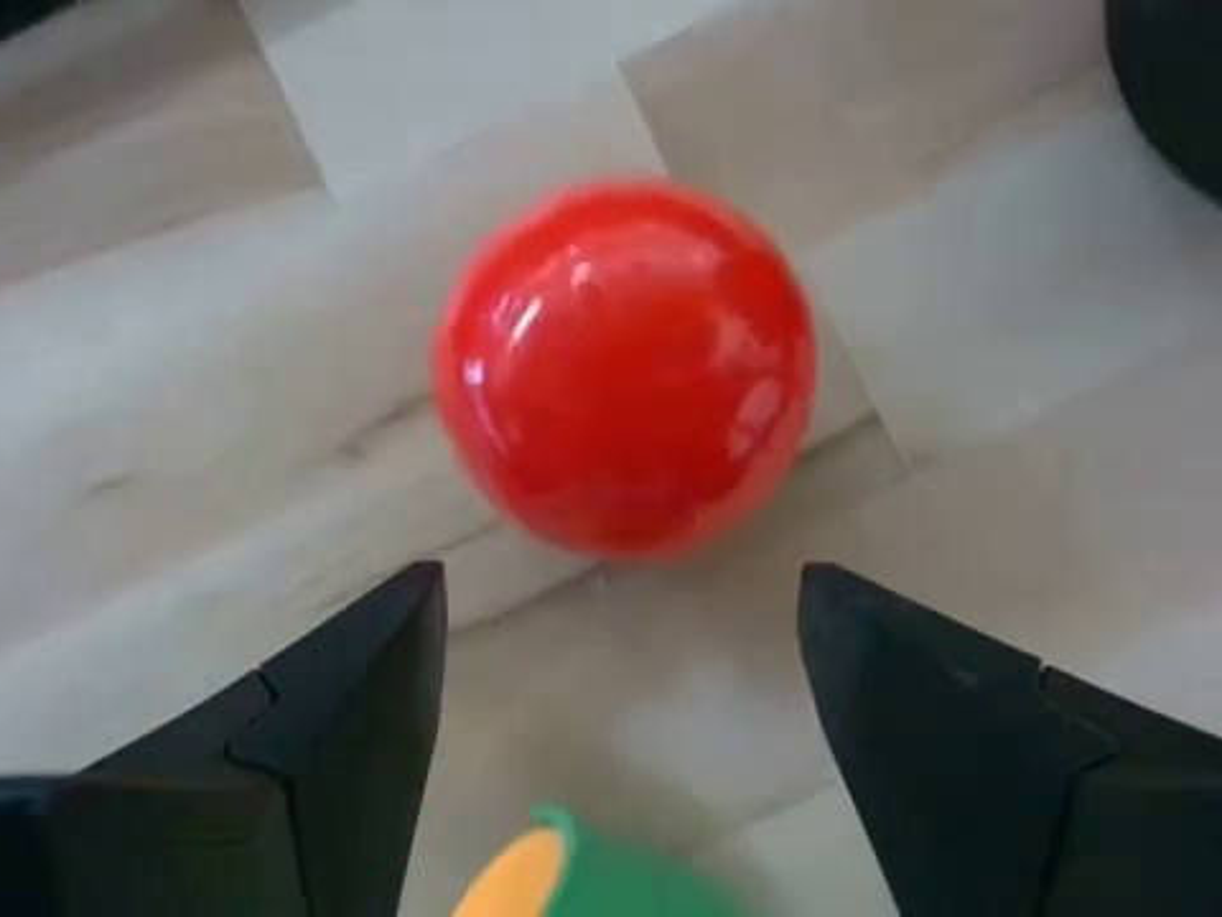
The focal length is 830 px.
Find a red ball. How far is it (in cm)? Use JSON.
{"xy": [625, 340], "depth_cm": 10.7}
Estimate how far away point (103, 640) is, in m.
0.15
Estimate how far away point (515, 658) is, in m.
0.15
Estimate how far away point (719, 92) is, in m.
0.14
